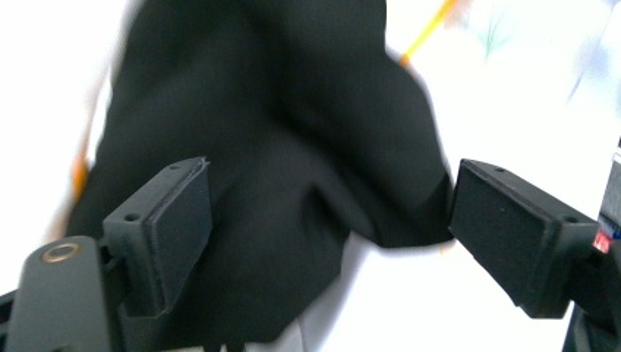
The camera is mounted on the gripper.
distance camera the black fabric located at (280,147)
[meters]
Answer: around 0.132 meters
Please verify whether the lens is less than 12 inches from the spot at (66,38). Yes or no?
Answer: yes
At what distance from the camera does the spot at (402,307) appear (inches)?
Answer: around 5.4 inches
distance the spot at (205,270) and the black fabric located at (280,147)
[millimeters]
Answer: around 56 millimeters
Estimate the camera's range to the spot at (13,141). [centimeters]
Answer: around 13.9 centimeters
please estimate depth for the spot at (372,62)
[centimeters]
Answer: around 10.5 centimeters
